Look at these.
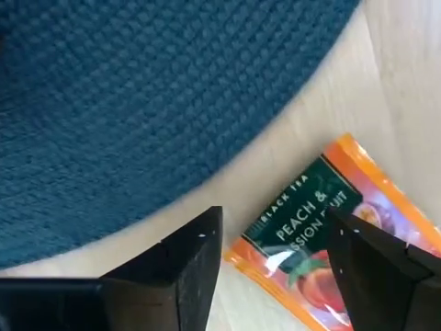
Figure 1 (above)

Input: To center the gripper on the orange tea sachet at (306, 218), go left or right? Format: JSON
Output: {"answer": "right"}
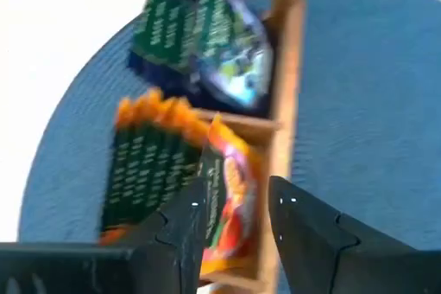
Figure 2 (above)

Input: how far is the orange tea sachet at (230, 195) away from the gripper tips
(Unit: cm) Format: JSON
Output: {"answer_cm": 2.1}
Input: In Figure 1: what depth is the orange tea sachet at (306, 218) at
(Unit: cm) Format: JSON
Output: {"answer_cm": 11.4}
